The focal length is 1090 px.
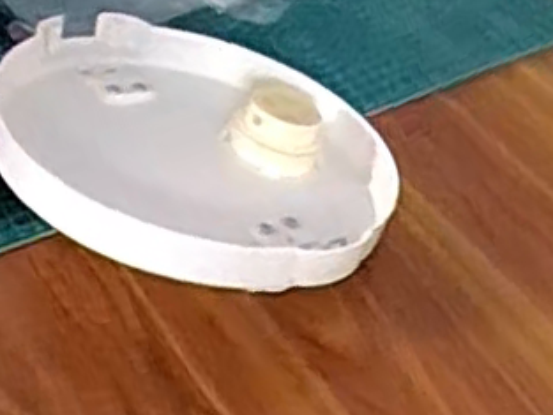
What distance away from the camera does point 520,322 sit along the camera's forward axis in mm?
538

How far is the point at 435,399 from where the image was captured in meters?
0.50

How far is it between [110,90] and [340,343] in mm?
191

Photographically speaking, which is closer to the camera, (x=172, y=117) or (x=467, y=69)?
(x=172, y=117)

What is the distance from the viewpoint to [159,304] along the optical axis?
21.29 inches

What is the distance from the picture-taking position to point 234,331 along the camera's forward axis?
0.53 metres

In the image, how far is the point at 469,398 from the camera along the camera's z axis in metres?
0.50

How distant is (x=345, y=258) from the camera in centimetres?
50.1

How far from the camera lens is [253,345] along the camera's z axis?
51.9cm

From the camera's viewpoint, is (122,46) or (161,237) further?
(122,46)

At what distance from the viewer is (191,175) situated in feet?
1.76

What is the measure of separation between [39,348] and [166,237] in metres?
0.10

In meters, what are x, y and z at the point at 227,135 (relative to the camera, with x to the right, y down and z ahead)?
(-0.027, -0.039, 0.598)

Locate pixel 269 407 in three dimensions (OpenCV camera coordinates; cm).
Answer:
(-0.3, 9.1, 49.3)

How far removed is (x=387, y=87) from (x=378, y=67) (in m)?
0.02

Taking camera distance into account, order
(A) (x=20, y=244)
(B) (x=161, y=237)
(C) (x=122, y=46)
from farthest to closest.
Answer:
(C) (x=122, y=46), (A) (x=20, y=244), (B) (x=161, y=237)

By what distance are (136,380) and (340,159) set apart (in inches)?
7.13

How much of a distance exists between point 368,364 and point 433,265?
0.07m

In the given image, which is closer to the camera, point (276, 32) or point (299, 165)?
point (299, 165)

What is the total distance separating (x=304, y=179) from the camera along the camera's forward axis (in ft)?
1.95

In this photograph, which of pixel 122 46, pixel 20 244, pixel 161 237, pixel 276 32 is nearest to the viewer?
pixel 161 237

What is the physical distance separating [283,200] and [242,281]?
0.07m

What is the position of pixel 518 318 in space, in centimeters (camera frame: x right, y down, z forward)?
(12.2, 5.6, 53.9)
